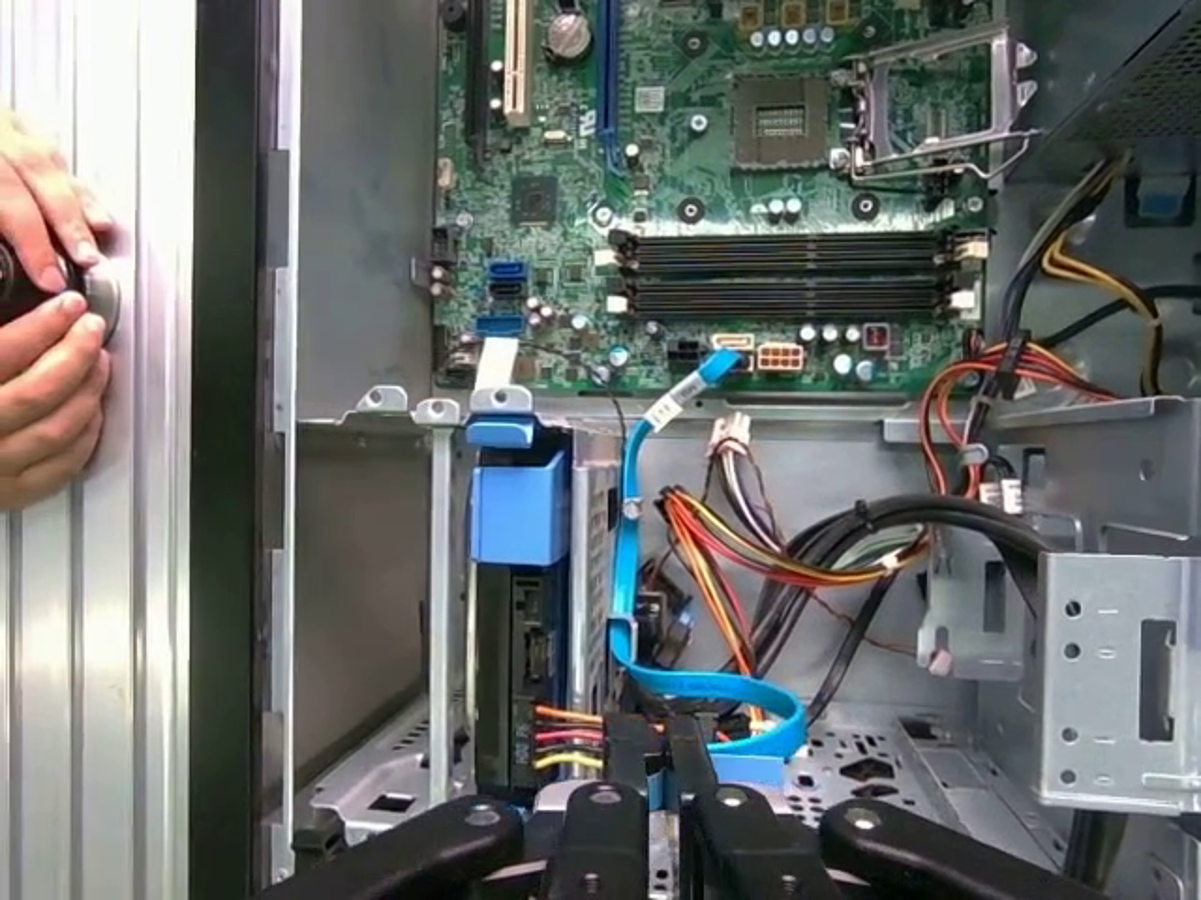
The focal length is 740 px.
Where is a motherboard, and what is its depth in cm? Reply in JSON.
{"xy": [678, 179], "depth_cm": 33.1}
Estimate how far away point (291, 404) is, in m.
0.20
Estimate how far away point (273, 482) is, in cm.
20.0
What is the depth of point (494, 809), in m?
0.11
